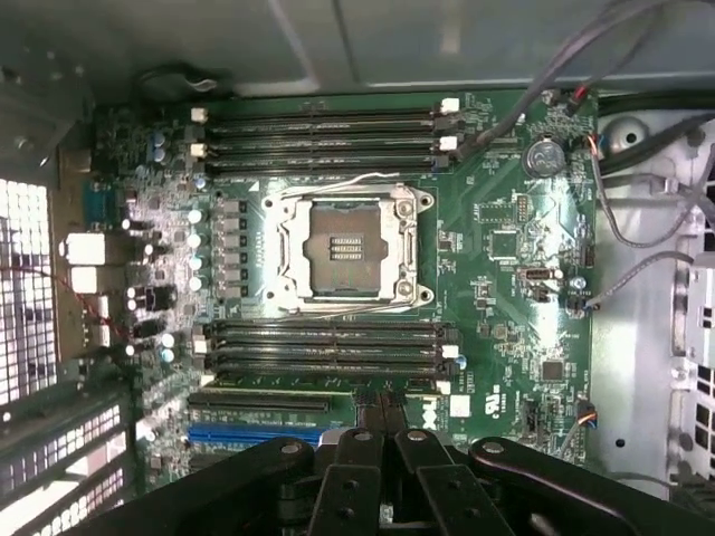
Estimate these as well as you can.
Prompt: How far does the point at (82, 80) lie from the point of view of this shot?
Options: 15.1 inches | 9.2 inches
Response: 9.2 inches

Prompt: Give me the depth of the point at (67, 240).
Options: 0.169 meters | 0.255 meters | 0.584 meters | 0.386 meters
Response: 0.255 meters

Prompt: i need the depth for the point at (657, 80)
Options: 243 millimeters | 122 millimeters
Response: 243 millimeters

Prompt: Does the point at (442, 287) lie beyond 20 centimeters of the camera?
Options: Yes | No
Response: Yes

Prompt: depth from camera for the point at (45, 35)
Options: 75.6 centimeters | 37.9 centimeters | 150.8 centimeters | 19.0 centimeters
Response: 19.0 centimeters

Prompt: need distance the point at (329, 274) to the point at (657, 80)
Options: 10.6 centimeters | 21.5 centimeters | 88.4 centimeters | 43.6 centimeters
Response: 21.5 centimeters

